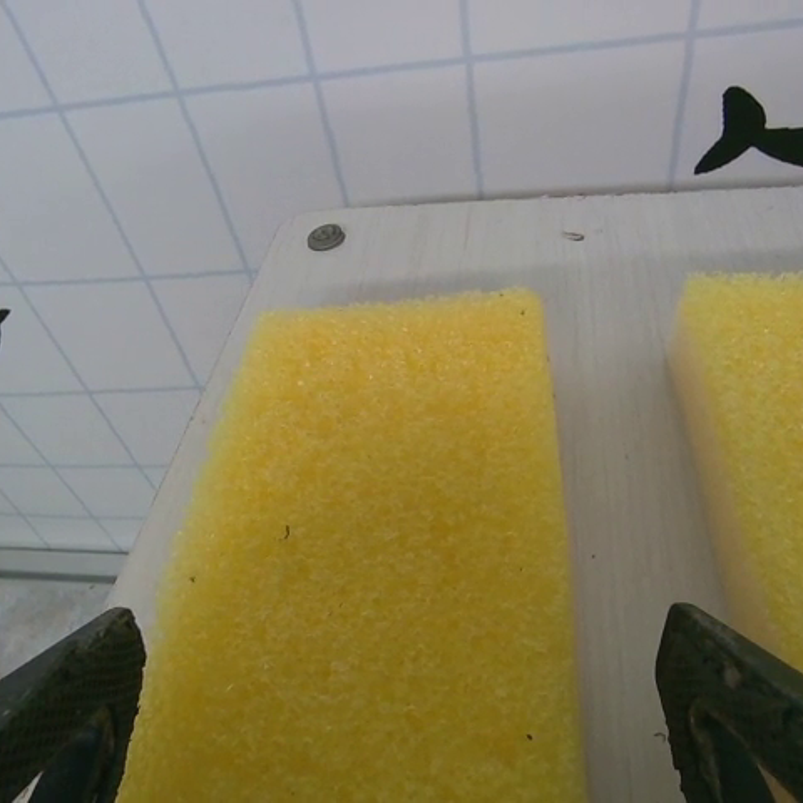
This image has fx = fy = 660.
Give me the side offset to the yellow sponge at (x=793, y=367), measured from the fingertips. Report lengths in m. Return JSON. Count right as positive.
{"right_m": 0.072}
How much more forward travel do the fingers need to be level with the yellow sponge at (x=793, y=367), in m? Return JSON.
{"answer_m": 0.040}
